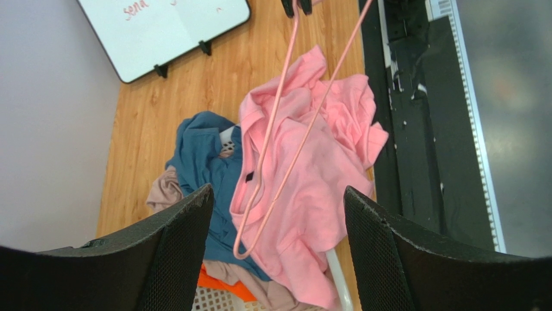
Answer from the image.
[request] Is the orange cloth at (208, 282) beyond where the jaws end up after a 0.03 meters advance along their pointing direction? True or false?
[reply] True.
[request] Estimate the left/right move needed to align the gripper with the orange cloth at (208, 282). Give it in m.
[reply] 0.124 meters left.
